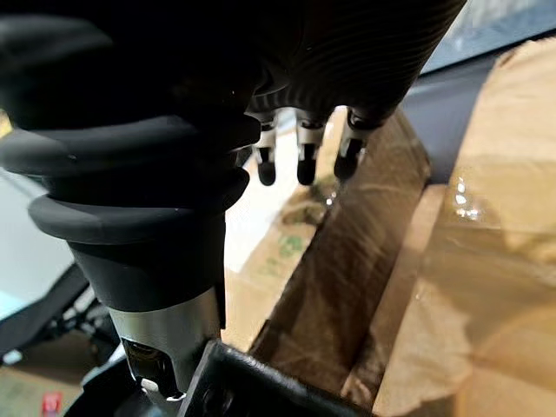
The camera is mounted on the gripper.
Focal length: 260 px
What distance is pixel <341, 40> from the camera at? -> 6.7 cm
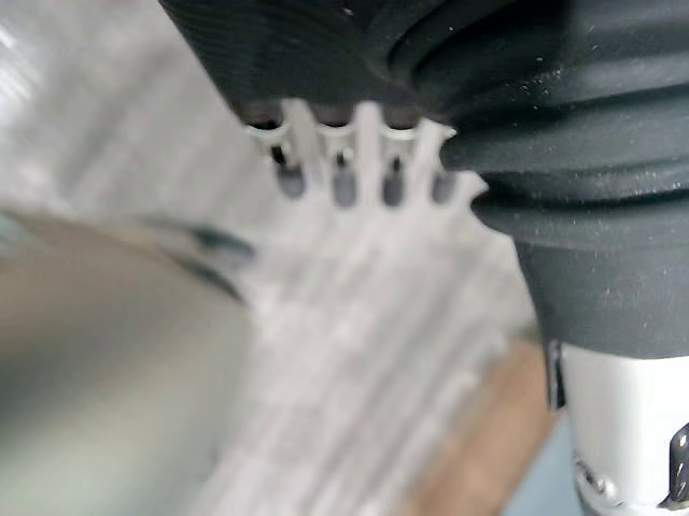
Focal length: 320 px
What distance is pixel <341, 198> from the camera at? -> 15.7 cm
